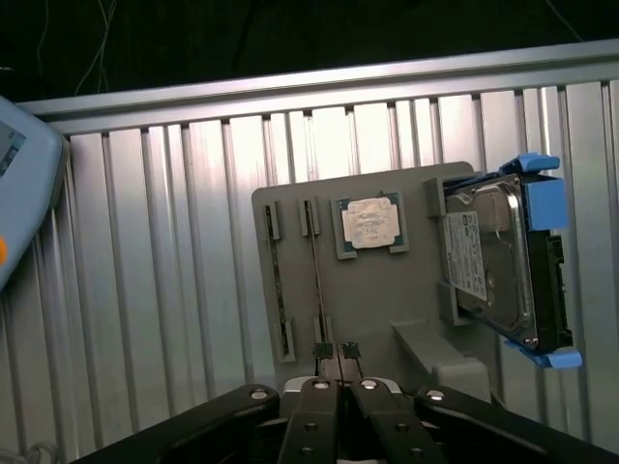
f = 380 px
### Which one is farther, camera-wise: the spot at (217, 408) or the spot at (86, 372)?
The spot at (86, 372)

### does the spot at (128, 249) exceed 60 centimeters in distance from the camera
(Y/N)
N

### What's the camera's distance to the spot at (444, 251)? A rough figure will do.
34 centimeters

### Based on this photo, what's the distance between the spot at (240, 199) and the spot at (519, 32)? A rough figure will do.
122 centimeters

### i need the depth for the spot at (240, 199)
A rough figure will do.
36 centimeters

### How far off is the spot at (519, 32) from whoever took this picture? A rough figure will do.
116 centimeters

